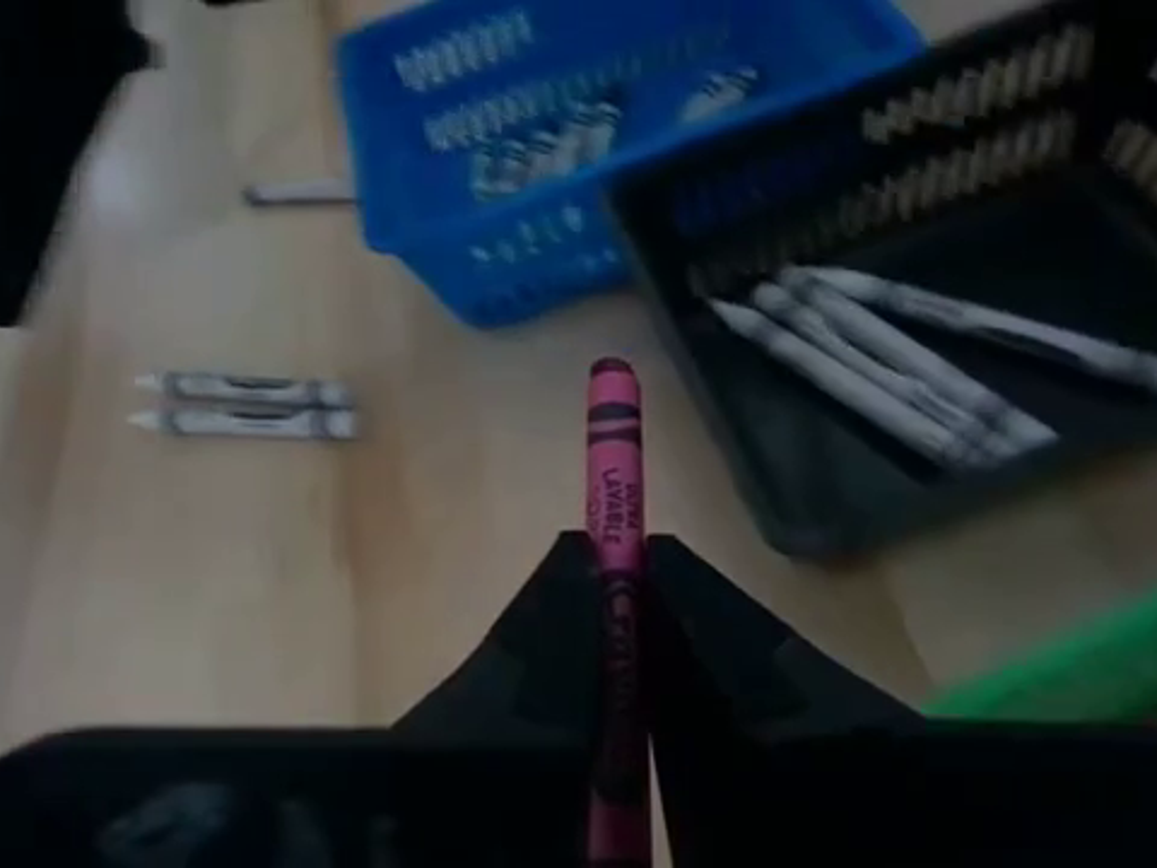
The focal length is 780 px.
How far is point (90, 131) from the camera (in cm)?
19.4
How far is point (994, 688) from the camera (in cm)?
12.3
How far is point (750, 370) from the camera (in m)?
0.22
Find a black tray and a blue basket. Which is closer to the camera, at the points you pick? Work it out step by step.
Black tray: pixel (1078, 194), depth ≈ 22.6 cm
Blue basket: pixel (461, 71), depth ≈ 27.9 cm
Compare the depths: 22.6 < 27.9
Closer to the camera: black tray
